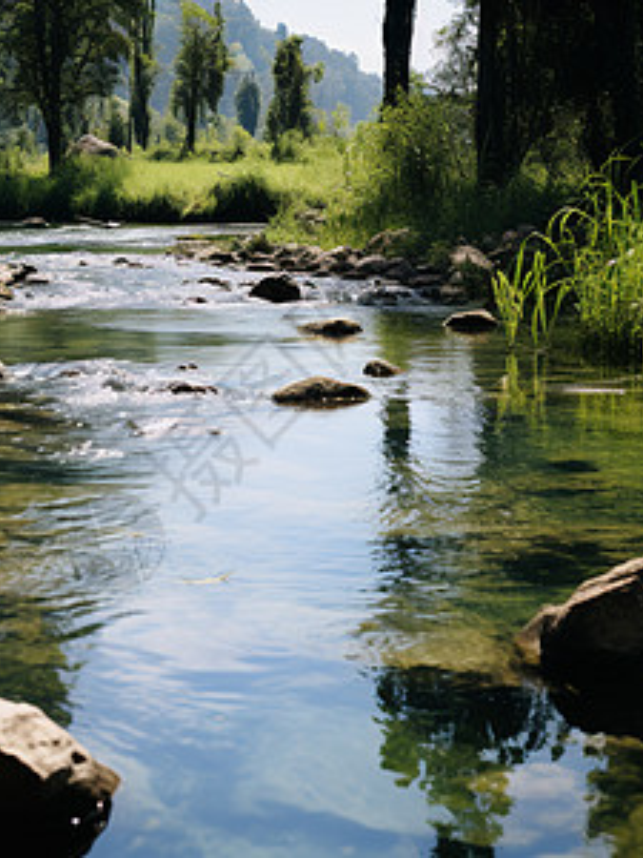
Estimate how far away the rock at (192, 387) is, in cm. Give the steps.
Opposite edges: (166, 387), (216, 388)
True span ≈ 30.7 cm
Apparent span = √((216 − 166)² + (388 − 387)²) = 50 px
Focal length ≈ 1130 px
Distance = focal length × true span / apparent span = 1130 × 30.7 / 50 = 693.8 cm
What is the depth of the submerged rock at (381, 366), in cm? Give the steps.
Opposite edges: (362, 366), (400, 370)
True span ≈ 25.9 cm
Apparent span = √((400 − 362)² + (370 − 366)²) = 38 px
Distance = focal length × true span / apparent span = 1130 × 25.9 / 38 = 770.2 cm
